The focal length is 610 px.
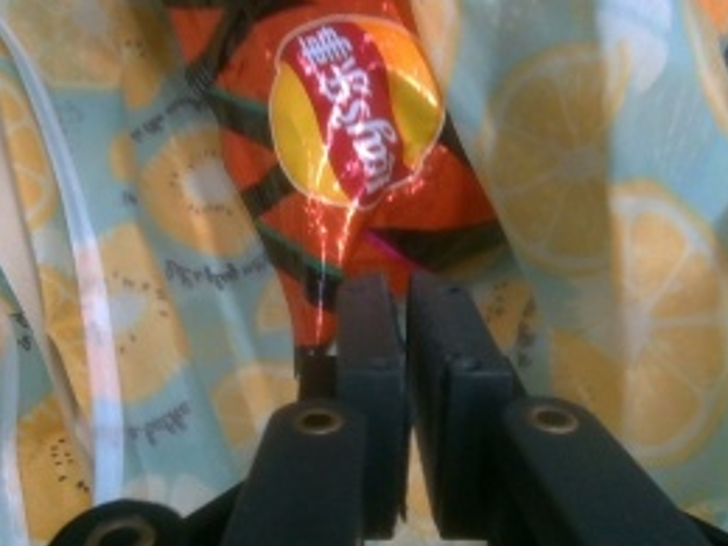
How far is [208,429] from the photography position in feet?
0.53

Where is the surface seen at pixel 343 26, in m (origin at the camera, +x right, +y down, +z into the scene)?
(-0.005, -0.060, 0.149)

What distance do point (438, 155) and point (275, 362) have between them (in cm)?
7.5

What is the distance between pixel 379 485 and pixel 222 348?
11.1 centimetres

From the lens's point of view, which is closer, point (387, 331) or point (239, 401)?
point (387, 331)

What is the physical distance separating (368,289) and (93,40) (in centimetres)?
15.3

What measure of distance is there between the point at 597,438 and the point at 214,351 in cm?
13.0

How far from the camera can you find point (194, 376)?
16.9cm

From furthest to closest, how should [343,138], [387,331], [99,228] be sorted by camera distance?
[99,228]
[343,138]
[387,331]

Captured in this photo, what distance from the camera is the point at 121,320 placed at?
17.1 cm

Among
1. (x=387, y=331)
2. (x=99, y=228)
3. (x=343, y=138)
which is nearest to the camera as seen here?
(x=387, y=331)

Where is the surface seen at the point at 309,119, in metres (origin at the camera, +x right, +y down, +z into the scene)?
(-0.013, -0.037, 0.148)

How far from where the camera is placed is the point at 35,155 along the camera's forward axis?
183mm

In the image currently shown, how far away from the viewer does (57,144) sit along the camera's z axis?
0.18 m

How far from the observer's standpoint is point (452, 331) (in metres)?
0.09

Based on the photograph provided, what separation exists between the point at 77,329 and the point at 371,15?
117 millimetres

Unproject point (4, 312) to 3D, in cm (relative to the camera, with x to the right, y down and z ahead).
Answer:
(-10.3, 1.1, 17.0)

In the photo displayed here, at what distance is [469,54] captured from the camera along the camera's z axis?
5.79 inches

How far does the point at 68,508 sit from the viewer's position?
152mm

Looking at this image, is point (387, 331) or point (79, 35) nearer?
point (387, 331)

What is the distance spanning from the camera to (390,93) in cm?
15.1

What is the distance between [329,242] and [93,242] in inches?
3.13
